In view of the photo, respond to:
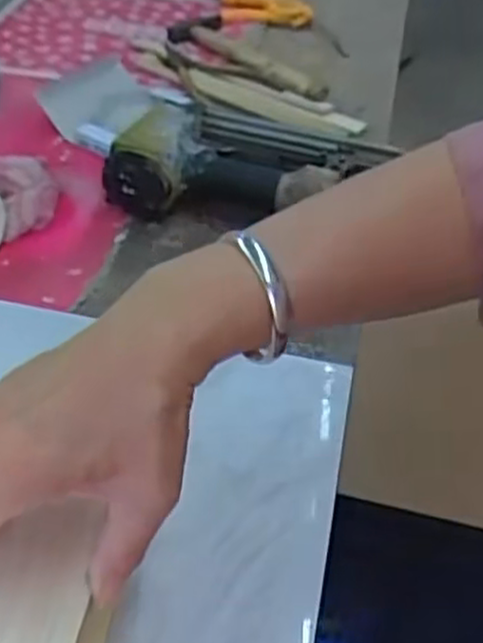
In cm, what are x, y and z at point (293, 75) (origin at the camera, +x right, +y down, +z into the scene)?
(5.4, -26.7, 84.7)

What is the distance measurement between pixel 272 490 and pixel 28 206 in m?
0.343

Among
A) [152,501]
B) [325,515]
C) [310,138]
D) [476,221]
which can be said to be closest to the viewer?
[152,501]

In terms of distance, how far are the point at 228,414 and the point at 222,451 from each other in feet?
0.095

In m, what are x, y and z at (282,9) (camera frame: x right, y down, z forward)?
(0.050, -0.395, 0.991)

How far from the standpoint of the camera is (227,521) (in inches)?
16.98

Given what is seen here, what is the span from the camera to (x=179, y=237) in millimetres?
648

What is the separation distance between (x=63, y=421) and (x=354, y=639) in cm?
78.6

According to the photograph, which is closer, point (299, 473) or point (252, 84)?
point (299, 473)

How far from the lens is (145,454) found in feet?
0.991

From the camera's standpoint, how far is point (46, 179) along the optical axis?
2.181 feet

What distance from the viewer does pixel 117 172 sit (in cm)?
63.8

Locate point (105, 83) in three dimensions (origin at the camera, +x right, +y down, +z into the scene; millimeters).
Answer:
(-147, -255, 816)

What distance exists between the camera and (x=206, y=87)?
842mm

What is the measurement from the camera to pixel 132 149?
0.636m

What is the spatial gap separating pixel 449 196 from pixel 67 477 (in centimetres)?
20.3

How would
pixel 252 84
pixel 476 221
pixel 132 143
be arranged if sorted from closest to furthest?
pixel 476 221 → pixel 132 143 → pixel 252 84

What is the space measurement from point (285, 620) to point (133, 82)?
63.6 centimetres

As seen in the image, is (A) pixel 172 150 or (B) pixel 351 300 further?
(A) pixel 172 150

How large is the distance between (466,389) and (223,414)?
19.49 inches

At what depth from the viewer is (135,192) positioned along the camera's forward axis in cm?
64.1

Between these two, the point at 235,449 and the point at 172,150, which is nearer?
the point at 235,449

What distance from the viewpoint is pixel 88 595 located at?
321mm
